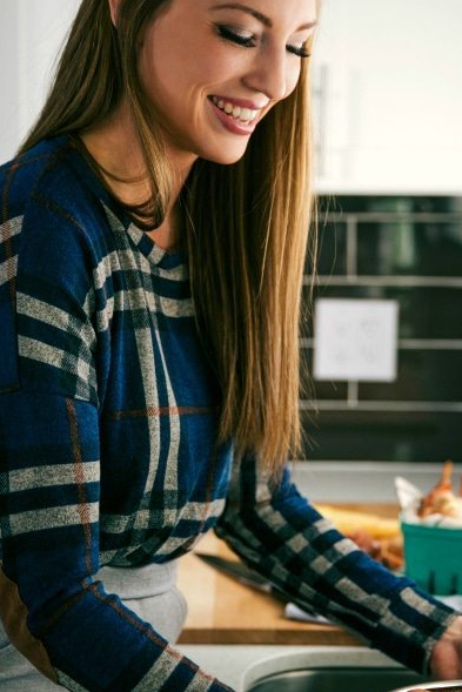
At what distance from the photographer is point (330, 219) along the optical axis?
2356 millimetres

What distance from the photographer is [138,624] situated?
0.95 m

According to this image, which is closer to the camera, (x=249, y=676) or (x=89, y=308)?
(x=89, y=308)

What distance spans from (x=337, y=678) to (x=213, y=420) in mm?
507

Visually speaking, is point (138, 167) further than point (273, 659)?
No

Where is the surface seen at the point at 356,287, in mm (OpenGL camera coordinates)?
(248, 116, -2411)

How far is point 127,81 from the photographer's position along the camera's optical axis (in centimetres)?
107

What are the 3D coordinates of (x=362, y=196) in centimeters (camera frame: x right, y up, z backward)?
(26, 29, -237)

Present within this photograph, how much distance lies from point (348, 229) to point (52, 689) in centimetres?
143

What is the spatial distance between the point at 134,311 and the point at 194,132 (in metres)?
0.17

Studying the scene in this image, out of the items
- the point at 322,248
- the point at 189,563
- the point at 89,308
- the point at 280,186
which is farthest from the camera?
the point at 322,248

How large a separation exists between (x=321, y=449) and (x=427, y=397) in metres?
0.23

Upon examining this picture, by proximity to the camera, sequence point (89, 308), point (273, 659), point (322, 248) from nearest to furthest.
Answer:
point (89, 308)
point (273, 659)
point (322, 248)

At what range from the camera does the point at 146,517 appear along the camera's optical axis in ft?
3.67

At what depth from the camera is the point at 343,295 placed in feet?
7.91

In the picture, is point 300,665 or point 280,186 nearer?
point 280,186

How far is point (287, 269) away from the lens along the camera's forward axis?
128cm

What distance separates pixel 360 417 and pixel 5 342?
5.13ft

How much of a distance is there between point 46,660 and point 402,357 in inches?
61.6

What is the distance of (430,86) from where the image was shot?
1.95 metres

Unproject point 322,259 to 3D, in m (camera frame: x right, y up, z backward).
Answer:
(0.18, 0.17, -2.41)

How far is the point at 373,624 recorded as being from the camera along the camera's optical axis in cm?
128

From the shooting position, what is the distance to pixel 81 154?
1061mm
